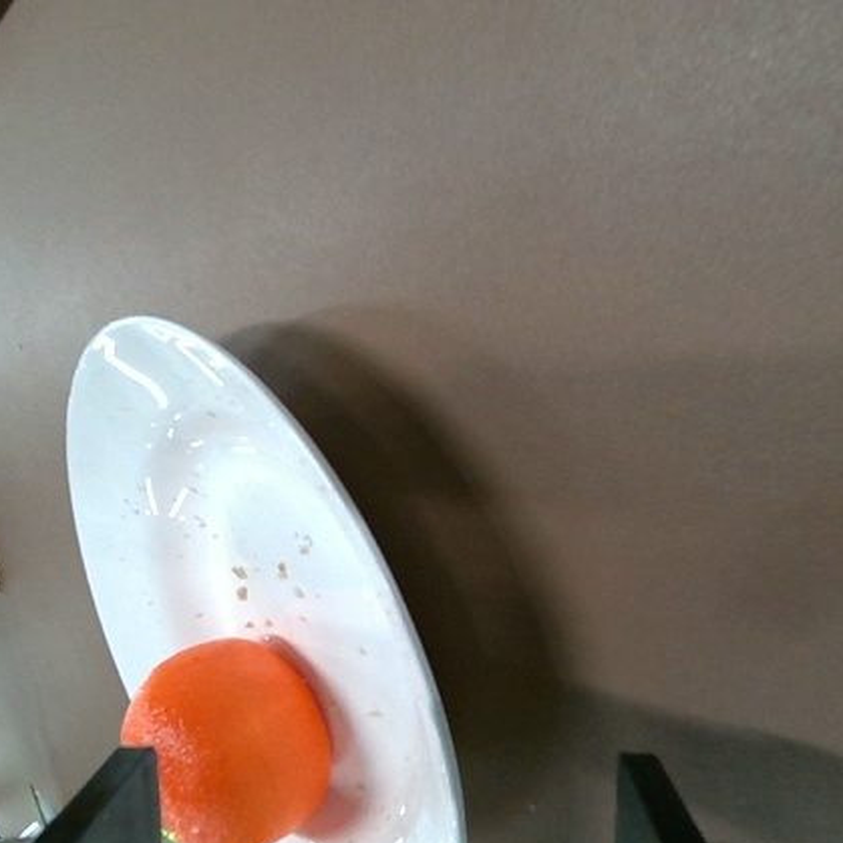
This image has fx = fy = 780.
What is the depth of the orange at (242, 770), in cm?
25.8
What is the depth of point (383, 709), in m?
0.243
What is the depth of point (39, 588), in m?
0.545
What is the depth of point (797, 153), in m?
0.119
